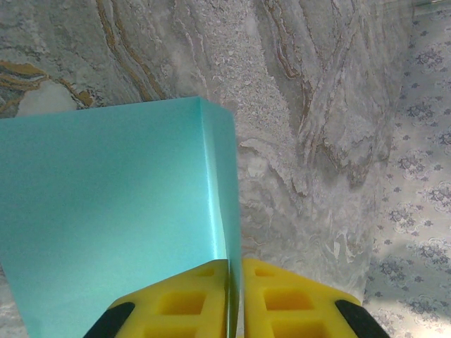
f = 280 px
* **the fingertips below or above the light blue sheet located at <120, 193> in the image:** below
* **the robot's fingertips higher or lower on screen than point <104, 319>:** higher
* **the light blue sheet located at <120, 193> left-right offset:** left: 1.9 in
